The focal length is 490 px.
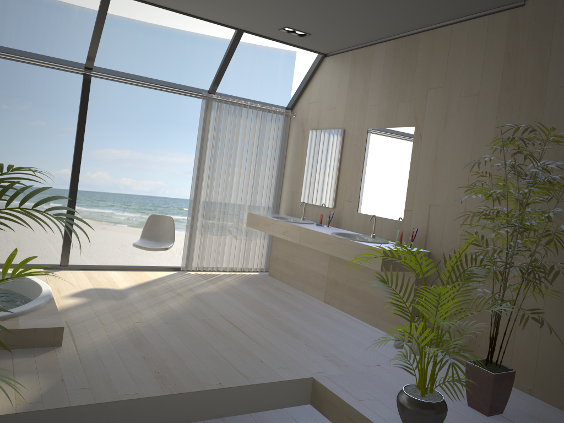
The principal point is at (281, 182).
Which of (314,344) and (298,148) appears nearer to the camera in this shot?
(314,344)

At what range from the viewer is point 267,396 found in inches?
115

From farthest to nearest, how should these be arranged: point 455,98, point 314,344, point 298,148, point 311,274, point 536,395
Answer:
point 298,148, point 311,274, point 455,98, point 314,344, point 536,395

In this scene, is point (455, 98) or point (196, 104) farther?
point (196, 104)

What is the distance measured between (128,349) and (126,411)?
0.70 m

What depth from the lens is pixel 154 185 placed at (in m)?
15.5

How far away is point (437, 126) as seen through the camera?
165 inches

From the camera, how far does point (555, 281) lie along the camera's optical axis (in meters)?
3.20

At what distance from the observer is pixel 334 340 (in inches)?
153

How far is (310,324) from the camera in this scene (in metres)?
4.26

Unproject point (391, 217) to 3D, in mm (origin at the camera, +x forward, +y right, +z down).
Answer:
(4566, 1024, 328)

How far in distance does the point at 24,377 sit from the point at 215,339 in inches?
52.0

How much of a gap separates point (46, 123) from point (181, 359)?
42.6ft

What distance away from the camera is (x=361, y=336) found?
4090mm

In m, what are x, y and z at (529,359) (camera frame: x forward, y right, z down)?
(3.29, 1.67, 1.20)

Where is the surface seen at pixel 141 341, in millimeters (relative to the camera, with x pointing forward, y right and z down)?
(3341, -964, 1093)

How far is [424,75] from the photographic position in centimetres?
439

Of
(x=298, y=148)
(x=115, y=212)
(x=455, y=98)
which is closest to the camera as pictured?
(x=455, y=98)

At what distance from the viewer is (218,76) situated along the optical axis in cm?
561

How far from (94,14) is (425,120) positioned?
43.1 feet

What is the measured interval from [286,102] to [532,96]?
520 inches

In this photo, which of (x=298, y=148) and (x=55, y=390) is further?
(x=298, y=148)

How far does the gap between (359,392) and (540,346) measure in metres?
1.29
